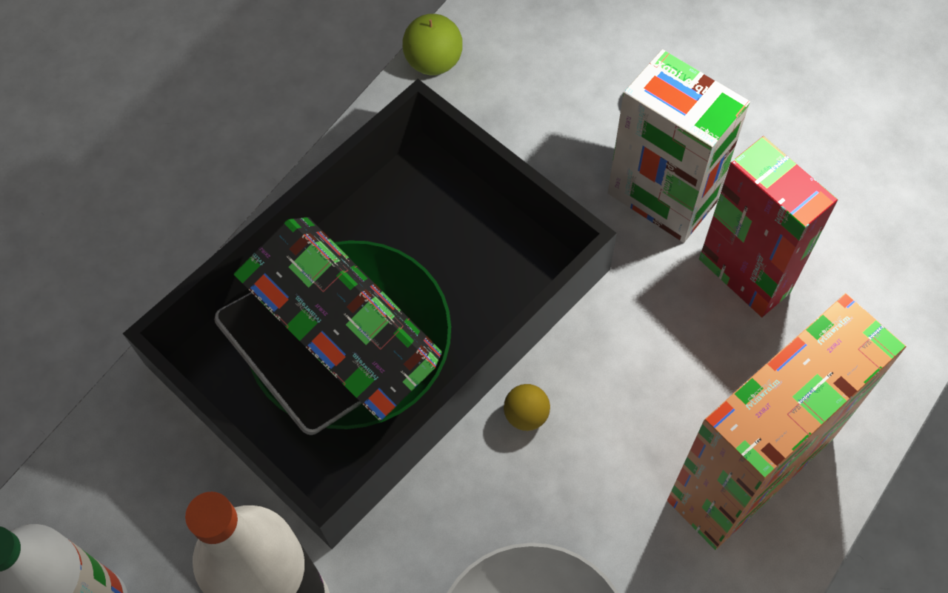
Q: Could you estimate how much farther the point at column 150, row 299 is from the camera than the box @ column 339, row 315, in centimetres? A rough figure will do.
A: It's 119 cm deeper.
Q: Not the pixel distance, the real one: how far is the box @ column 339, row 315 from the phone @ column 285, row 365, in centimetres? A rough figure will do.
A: Best guess: 10 cm.
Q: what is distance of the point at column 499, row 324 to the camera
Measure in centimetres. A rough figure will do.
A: Somewhere near 112 cm.
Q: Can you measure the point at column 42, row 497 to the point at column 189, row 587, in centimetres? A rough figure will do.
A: About 16 cm.
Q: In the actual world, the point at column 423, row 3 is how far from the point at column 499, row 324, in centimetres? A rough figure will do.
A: approx 147 cm
